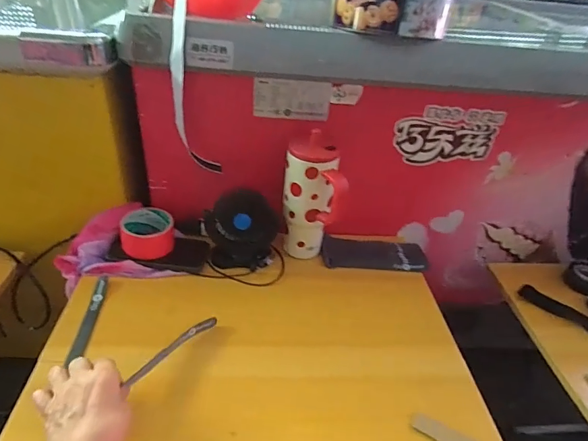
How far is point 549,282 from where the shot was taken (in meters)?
0.78

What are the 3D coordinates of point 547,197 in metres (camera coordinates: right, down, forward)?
(0.500, -0.045, 0.788)

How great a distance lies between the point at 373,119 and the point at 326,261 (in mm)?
267

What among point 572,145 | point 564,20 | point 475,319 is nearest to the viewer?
point 572,145

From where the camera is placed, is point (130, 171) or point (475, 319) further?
point (475, 319)

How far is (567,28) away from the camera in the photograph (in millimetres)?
2259

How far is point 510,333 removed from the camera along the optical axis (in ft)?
3.94

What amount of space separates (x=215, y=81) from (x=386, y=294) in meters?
0.47

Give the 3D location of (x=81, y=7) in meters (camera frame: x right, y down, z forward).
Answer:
(-1.032, -1.035, 1.936)

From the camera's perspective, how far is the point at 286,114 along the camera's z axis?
0.68 m

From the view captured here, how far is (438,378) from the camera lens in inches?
22.44

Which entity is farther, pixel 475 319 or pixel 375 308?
pixel 475 319

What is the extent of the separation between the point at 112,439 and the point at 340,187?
434 mm

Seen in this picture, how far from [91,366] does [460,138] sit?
66.1 cm

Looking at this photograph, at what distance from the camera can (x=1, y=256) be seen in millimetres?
750

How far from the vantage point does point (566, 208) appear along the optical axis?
0.79m

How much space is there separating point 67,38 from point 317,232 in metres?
0.50

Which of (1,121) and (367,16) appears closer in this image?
(367,16)

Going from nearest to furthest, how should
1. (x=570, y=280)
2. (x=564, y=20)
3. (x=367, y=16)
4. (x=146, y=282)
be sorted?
1. (x=367, y=16)
2. (x=146, y=282)
3. (x=570, y=280)
4. (x=564, y=20)

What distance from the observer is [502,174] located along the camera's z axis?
75.3cm

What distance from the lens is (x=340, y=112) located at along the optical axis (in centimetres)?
67.3

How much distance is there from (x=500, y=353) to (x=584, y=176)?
0.68m

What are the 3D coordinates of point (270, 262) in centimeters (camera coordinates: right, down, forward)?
(-4.2, 7.7, 72.8)
